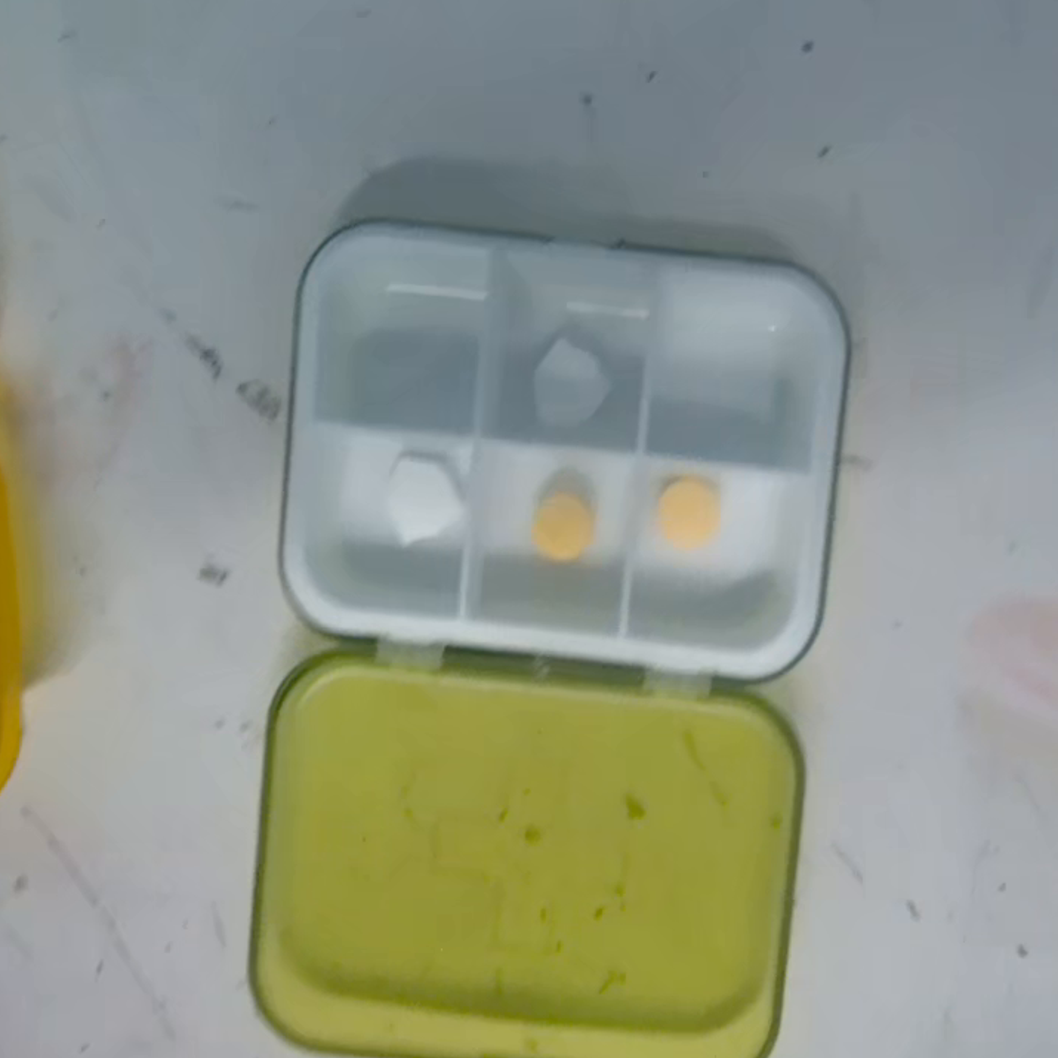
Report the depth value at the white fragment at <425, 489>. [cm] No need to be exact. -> 18 centimeters
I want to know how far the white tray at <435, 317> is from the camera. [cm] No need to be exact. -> 18 centimeters
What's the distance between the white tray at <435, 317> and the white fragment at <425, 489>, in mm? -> 29 millimeters
